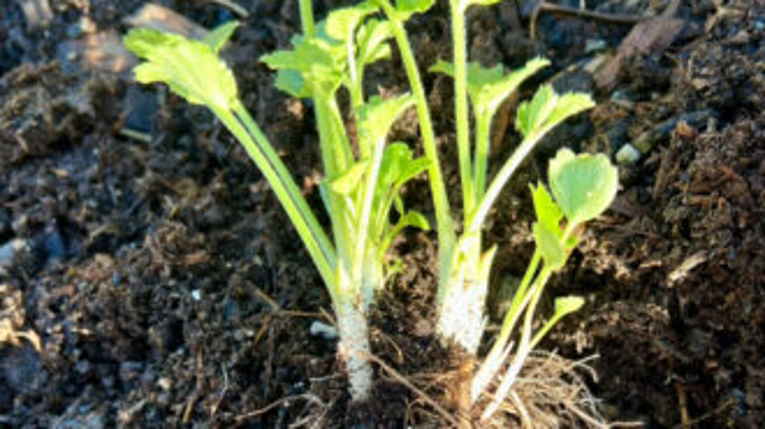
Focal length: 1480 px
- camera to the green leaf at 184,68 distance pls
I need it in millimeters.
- 361 millimeters
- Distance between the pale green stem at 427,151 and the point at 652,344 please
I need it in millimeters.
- 78 millimeters
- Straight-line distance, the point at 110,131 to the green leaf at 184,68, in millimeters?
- 87 millimeters
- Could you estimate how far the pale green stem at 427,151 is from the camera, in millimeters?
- 378 millimeters
